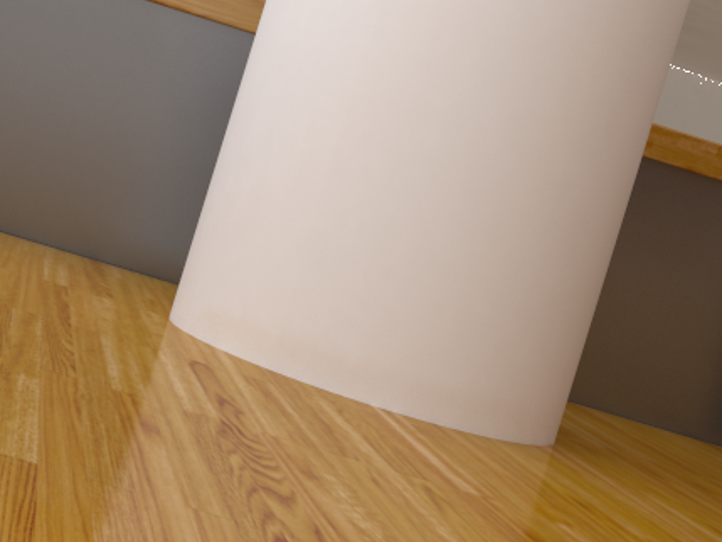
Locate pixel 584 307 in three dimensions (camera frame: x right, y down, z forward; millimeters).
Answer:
(221, 35, 1539)

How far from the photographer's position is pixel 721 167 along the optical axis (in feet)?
7.17

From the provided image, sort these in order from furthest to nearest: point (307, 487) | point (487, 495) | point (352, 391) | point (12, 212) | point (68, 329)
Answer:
point (12, 212), point (352, 391), point (68, 329), point (487, 495), point (307, 487)

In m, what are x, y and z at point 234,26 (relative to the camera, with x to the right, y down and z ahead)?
(-0.17, -0.33, 2.02)

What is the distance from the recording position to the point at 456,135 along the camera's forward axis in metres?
1.42

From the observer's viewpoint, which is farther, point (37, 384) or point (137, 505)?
point (37, 384)

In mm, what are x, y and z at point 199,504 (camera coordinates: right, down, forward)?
(-85, 122, 790)

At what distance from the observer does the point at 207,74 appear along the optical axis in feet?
6.66

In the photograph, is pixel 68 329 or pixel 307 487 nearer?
pixel 307 487

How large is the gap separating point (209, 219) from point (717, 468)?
73 cm

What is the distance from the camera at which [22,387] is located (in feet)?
3.10

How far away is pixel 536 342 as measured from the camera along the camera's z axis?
4.86 ft

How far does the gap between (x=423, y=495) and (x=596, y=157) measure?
0.55 metres

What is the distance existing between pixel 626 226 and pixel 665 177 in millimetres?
89

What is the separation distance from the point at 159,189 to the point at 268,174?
1.94ft

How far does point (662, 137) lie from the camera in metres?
2.16

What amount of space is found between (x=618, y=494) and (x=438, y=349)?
0.20 metres

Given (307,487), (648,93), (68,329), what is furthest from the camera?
(648,93)

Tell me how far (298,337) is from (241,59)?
2.31 feet

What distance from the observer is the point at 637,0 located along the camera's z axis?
4.81 ft

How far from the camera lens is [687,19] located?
11868mm

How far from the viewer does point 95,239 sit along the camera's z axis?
79.6 inches

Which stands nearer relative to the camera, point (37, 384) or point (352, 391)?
point (37, 384)
